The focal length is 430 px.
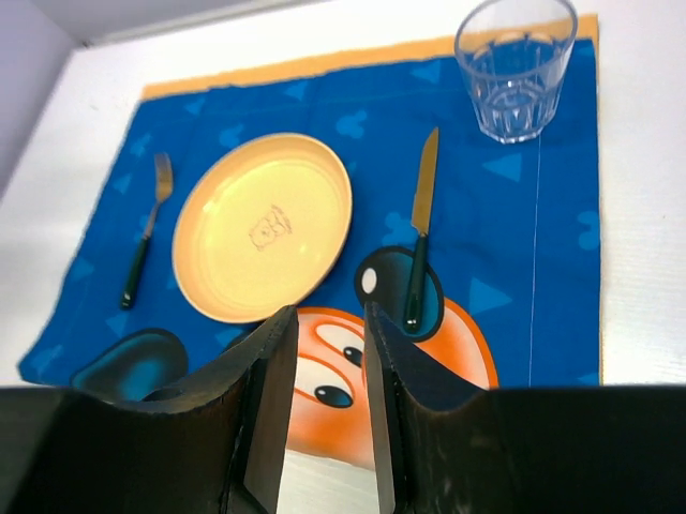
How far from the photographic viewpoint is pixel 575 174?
0.333 metres

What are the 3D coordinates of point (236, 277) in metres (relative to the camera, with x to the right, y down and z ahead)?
(-0.107, 0.018, 0.417)

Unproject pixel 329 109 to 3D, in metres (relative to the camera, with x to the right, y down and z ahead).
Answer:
(-0.017, -0.162, 0.457)

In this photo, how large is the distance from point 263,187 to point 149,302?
0.173 m

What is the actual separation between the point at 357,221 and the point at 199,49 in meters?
0.397

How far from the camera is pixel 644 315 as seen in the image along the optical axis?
285mm

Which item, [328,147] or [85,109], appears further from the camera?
[85,109]

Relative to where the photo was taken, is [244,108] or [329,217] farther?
[244,108]

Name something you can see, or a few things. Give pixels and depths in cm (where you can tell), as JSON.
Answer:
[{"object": "knife", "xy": [421, 224], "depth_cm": 36.8}, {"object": "glass", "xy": [515, 63]}, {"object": "plate", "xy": [263, 224], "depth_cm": 43.0}]

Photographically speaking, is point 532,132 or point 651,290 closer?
point 651,290

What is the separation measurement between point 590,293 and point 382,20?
374mm

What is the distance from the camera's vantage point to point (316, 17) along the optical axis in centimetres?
52.7

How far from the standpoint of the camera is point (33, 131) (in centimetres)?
69.7

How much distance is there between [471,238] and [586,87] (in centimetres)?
16.5

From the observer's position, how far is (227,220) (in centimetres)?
44.8

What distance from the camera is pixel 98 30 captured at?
0.724m

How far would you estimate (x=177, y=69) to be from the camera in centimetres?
59.9

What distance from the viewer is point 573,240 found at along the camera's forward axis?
313mm
